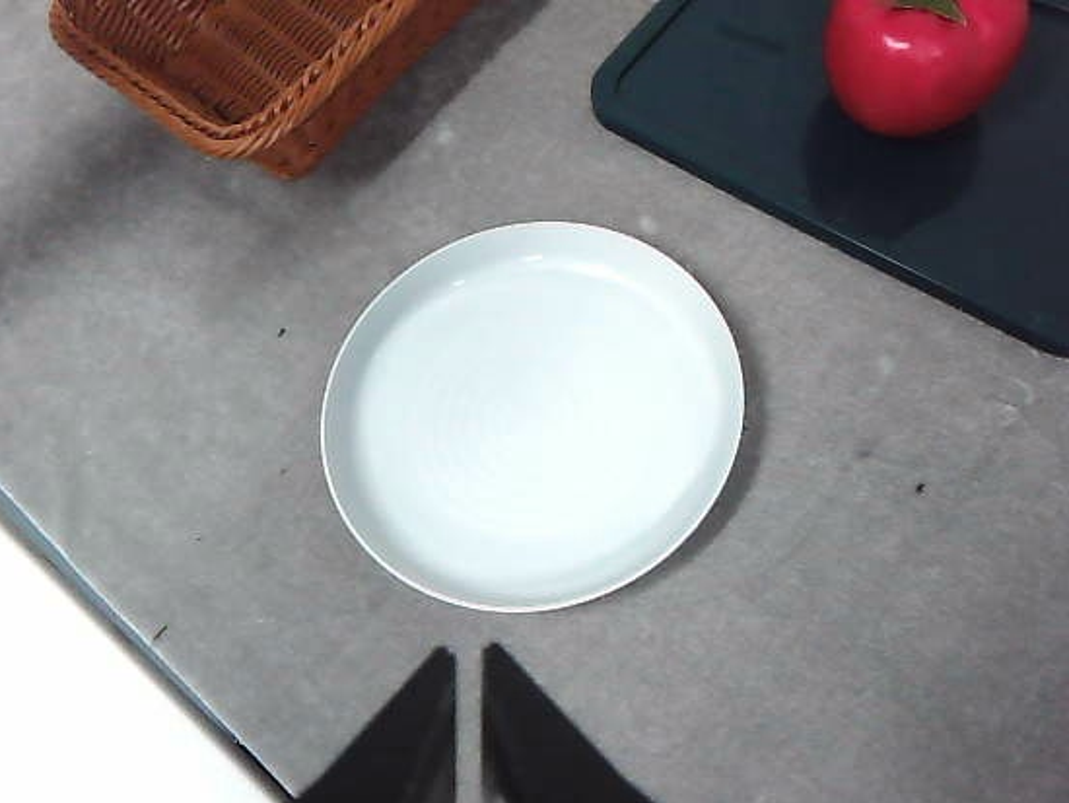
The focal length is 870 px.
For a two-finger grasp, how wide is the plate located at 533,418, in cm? The plate located at 533,418: about 18.5 cm.
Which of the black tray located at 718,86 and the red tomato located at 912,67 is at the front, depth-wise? The red tomato, I think.
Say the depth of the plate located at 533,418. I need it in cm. I'd say 39.3 cm.
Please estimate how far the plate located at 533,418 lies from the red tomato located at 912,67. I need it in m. Estimated: 0.206 m.
